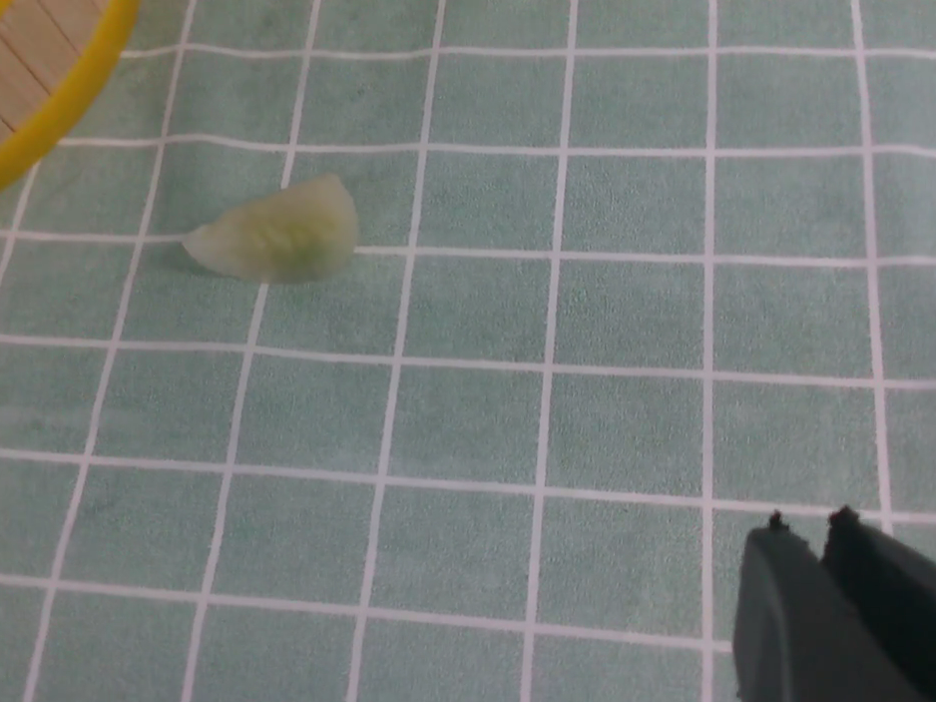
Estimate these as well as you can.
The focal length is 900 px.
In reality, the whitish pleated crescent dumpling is 0.03m wide.
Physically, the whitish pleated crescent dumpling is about 0.05m in length.
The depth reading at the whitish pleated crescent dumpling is 0.30m.
